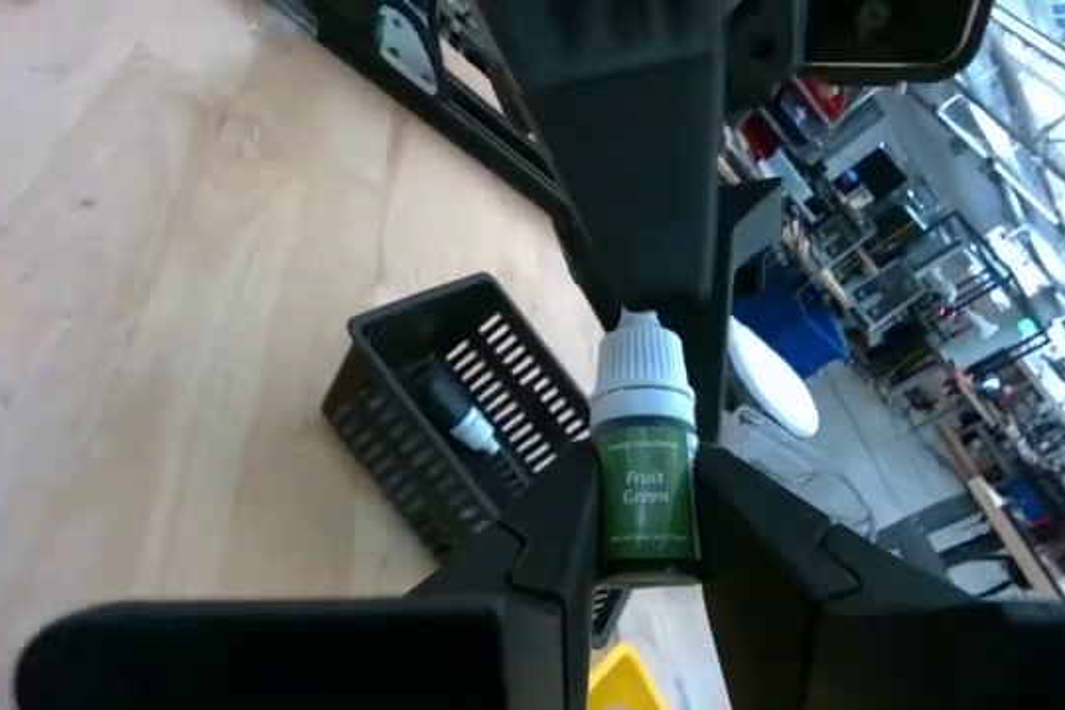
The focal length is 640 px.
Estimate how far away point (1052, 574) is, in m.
2.00
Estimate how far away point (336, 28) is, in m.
0.44
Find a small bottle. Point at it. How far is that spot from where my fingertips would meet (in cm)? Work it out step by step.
Where the fingertips would meet: at (641, 468), depth ≈ 10.9 cm
Small bottle: at (643, 395), depth ≈ 10.0 cm
Forward = object depth − fingertip depth = 10.0 − 10.9 = -0.9 cm
Right of the fingertips ≈ 0.0 cm
Down from the fingertips ≈ -1.3 cm
Distance = √(forward² + right² + down²) = √((-0.9)² + 0.0² + (-1.3)²) = 1.6 cm
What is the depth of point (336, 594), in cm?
22.7
